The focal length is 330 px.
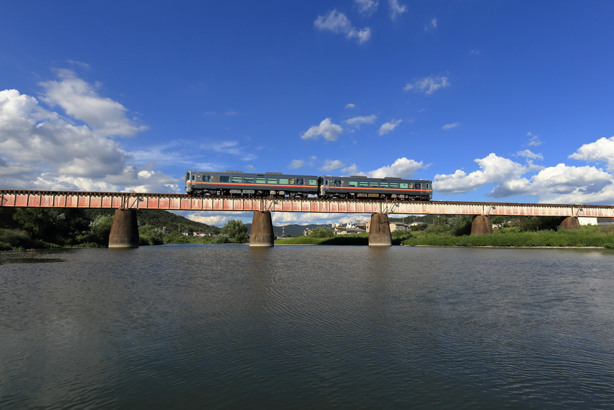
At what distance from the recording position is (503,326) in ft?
33.2

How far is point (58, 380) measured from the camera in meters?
6.35

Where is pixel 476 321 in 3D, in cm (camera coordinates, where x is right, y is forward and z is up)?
(547, 1060, -375)

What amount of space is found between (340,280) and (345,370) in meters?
12.6

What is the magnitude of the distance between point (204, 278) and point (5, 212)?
57909mm

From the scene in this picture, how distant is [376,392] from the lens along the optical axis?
592cm

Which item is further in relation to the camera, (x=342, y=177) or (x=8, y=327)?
(x=342, y=177)

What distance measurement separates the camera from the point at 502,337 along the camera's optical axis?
360 inches

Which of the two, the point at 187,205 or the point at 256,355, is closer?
the point at 256,355

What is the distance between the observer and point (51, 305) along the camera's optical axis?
12.4 meters

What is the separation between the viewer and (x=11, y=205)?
172ft

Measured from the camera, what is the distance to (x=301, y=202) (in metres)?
61.6

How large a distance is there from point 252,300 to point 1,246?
148ft

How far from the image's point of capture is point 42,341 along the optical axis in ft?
28.2

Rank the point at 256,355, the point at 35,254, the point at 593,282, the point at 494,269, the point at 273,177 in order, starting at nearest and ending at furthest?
1. the point at 256,355
2. the point at 593,282
3. the point at 494,269
4. the point at 35,254
5. the point at 273,177

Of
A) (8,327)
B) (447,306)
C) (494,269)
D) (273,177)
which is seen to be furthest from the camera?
(273,177)

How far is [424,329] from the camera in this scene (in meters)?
9.68

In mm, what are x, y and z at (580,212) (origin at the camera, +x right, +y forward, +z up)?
(56243, 67500, -1602)

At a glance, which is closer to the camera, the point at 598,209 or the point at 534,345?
the point at 534,345

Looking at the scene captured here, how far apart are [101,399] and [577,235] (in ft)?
210

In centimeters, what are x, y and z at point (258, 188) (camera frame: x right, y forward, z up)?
(-854, 5741, 283)

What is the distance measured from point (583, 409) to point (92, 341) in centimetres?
1070

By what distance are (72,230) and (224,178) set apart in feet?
105
